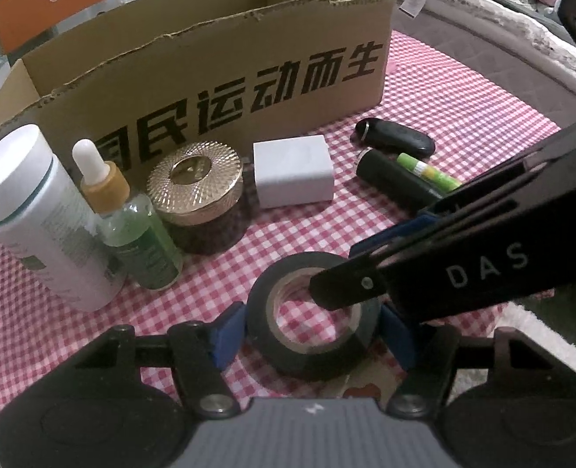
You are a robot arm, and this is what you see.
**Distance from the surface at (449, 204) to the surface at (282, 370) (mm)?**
108

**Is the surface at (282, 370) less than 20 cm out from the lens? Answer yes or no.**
Yes

